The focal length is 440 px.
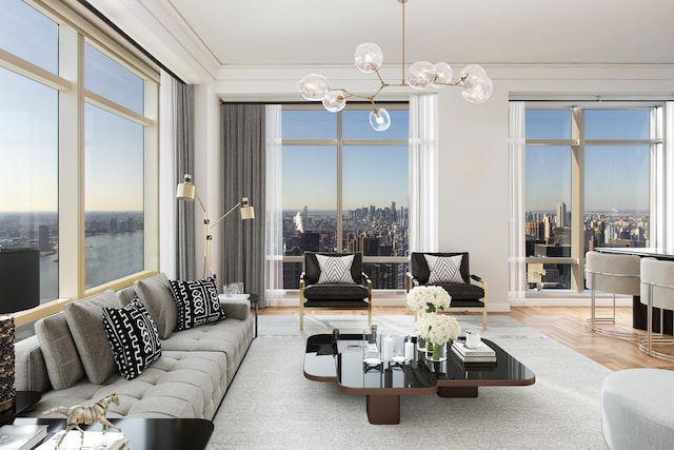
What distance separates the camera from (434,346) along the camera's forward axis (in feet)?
10.1

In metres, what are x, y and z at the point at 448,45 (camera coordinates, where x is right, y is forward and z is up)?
(1.27, 5.00, 2.04)

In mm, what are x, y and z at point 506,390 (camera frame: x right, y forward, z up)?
(1242, 3223, -1215)

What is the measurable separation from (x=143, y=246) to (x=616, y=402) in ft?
15.2

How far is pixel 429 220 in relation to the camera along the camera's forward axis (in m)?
6.16

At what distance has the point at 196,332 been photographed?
3.46m

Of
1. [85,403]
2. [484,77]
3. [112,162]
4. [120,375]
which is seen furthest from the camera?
[112,162]

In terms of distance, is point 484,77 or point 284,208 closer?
point 484,77

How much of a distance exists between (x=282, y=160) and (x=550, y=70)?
3.79 meters

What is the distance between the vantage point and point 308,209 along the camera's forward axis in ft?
21.2

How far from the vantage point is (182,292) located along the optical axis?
3605 millimetres

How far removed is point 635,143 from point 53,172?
7.36 meters

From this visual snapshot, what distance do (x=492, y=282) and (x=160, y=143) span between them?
4.48 metres

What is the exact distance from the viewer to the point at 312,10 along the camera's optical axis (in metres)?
4.10

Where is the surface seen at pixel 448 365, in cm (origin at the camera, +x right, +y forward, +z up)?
(77, 305, -97)

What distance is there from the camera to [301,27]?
450 cm

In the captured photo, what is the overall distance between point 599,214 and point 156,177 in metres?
6.20

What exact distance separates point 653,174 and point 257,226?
19.2ft

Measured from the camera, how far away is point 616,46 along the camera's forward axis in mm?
5066

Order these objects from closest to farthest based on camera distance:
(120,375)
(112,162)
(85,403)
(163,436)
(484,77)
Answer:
1. (163,436)
2. (85,403)
3. (120,375)
4. (484,77)
5. (112,162)

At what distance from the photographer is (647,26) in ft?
14.9

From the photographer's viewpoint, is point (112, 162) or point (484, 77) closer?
point (484, 77)
